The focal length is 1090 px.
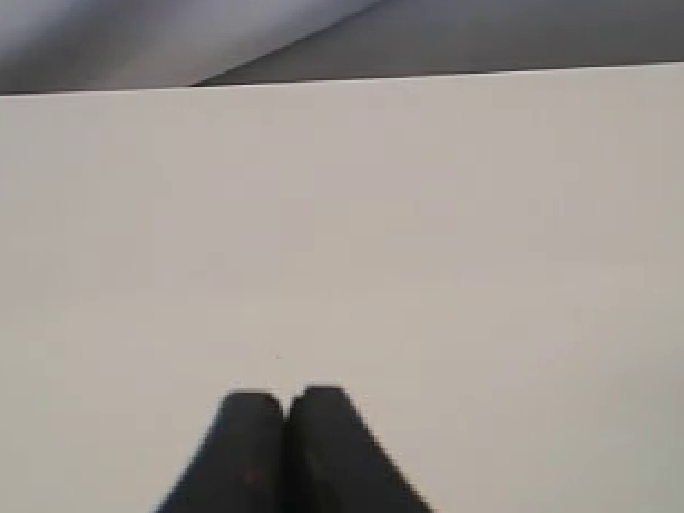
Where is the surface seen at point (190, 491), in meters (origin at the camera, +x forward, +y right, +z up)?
(0.092, -0.013, -0.020)

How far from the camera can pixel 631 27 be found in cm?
96.5

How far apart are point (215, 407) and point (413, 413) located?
0.248 feet

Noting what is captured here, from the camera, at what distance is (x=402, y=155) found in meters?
0.592

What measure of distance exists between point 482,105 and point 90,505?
1.167ft

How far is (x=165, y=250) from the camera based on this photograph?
0.516 metres

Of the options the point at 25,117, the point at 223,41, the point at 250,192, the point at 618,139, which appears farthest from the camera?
the point at 223,41

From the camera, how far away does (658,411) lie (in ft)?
1.369

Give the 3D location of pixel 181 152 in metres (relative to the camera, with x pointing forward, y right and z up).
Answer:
(0.599, -0.089, 0.057)

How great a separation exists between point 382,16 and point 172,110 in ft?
1.123

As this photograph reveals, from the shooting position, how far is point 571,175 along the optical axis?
56.9 centimetres

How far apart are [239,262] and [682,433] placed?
0.205m

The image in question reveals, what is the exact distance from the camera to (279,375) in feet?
1.432

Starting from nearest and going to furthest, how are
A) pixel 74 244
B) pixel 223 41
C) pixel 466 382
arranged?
pixel 466 382 < pixel 74 244 < pixel 223 41

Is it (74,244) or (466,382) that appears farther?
(74,244)

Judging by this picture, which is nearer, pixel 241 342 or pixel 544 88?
pixel 241 342

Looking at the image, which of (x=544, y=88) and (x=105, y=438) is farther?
(x=544, y=88)

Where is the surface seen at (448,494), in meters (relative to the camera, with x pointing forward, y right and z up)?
(0.383, 0.036, -0.081)

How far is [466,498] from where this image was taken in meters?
0.381

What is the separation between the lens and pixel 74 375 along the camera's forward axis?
43.8 centimetres

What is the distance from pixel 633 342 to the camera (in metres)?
0.452

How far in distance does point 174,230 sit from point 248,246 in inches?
1.62

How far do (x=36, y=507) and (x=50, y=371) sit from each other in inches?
2.94
